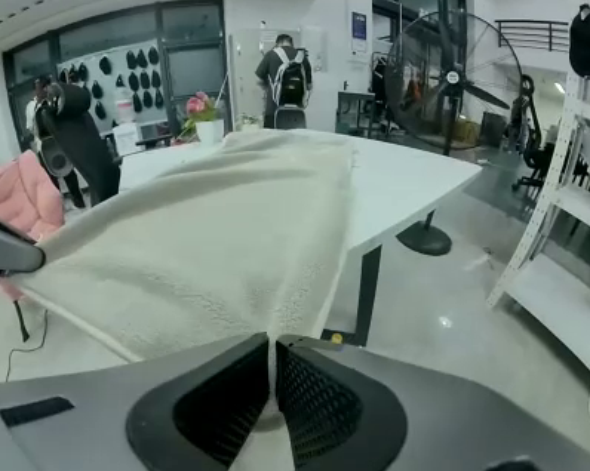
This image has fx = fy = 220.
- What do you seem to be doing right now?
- I seem to be handling a cloth on a table, perhaps to spread or fold it.
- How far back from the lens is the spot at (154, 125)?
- The depth of the spot at (154, 125) is 2.76 metres.
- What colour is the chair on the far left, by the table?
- Pink.
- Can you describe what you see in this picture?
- I see a gripper holding the edge of a pale cloth spread over a white table, in a workshop-like room with a large fan, shelves and people in the background.
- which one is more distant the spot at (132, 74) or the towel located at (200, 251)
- Between the spot at (132, 74) and the towel located at (200, 251), the more distant from the lens is the spot at (132, 74).
